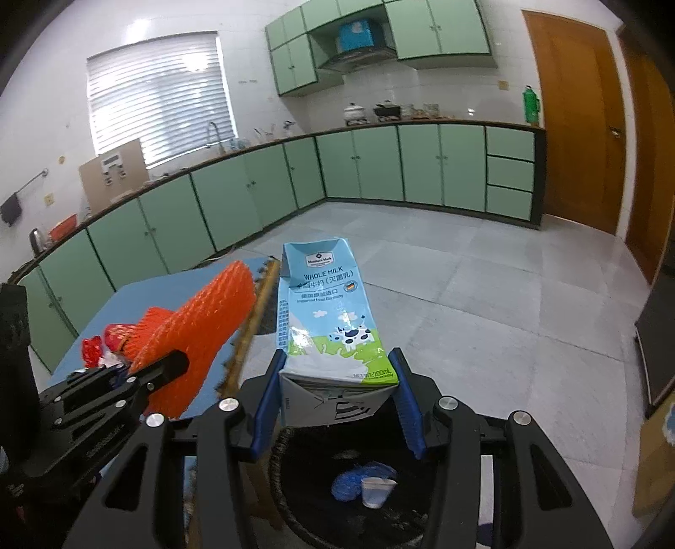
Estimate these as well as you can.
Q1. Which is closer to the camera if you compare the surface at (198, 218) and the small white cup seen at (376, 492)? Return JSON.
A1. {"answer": "small white cup seen at (376, 492)"}

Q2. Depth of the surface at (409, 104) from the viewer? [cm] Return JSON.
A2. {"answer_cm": 172.0}

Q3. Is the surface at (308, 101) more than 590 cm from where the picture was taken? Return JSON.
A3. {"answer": false}

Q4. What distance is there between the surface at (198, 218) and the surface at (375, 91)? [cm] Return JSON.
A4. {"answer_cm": 214.8}

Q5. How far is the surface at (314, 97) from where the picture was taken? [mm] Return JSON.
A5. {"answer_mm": 2578}

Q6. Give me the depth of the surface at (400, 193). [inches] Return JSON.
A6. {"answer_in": 84.4}

